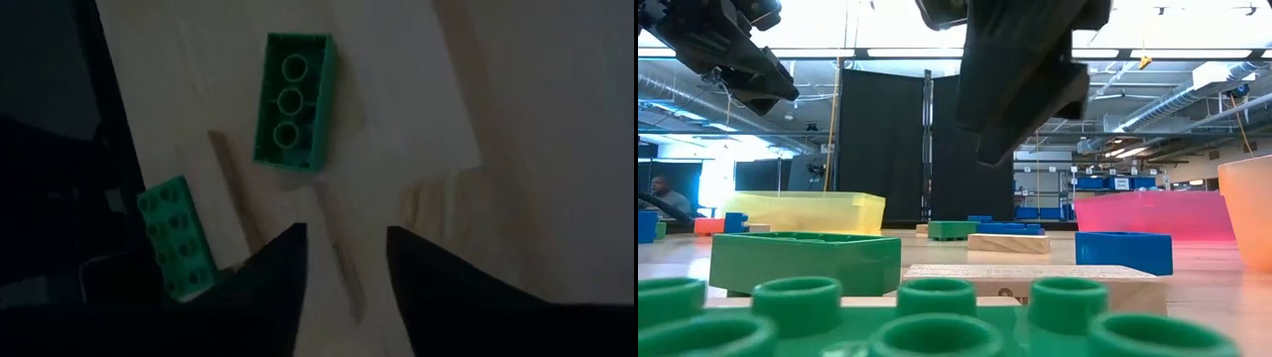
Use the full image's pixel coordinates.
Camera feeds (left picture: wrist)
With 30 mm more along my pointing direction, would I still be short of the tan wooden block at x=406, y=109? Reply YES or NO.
YES

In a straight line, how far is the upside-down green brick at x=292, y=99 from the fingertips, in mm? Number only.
80

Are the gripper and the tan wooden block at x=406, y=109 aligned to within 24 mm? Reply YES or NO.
NO

